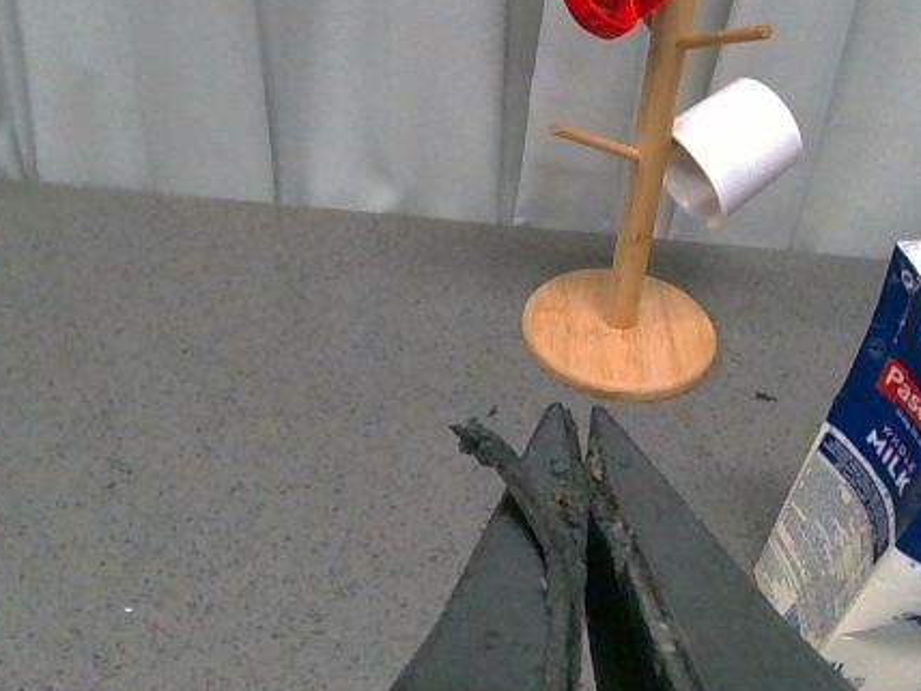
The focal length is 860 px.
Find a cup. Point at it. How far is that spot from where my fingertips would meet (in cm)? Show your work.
Where the fingertips would meet: at (572, 434), depth ≈ 10.2 cm
Cup: at (737, 140), depth ≈ 49.8 cm
Forward = object depth - fingertip depth = 49.8 - 10.2 = 39.6 cm
Right of the fingertips ≈ 13.5 cm
Down from the fingertips ≈ -9.8 cm
Total distance = sqrt(forward^2 + right^2 + down^2) = sqrt(39.6^2 + 13.5^2 + (-9.8)^2) = 43.0 cm
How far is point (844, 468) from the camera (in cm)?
35.9
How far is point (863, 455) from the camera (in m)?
0.348
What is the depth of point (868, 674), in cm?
35.6
